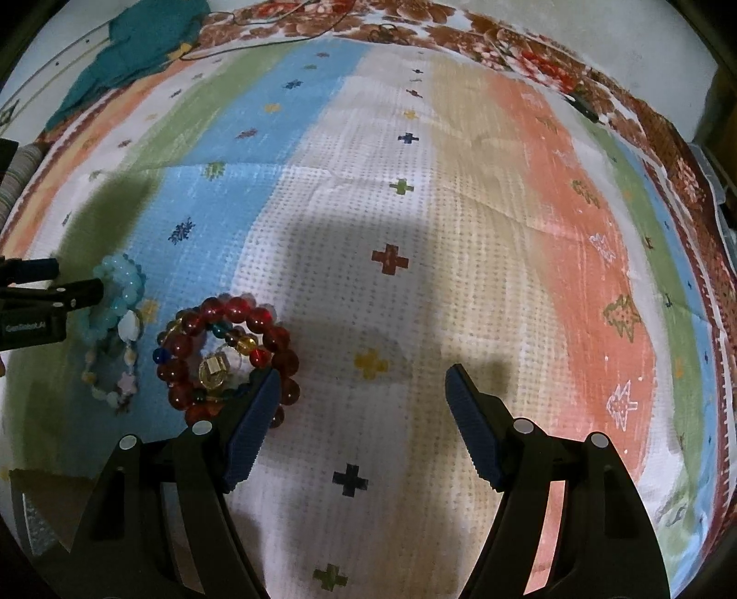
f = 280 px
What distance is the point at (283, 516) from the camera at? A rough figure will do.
~10cm
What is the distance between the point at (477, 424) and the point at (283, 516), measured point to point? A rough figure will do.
~10cm
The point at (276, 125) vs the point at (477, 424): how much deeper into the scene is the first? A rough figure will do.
~13cm
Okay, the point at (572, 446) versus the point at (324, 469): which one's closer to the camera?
the point at (572, 446)
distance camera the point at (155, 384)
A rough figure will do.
~12cm
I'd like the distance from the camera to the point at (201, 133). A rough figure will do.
~21cm
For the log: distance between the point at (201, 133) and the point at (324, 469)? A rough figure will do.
~30cm
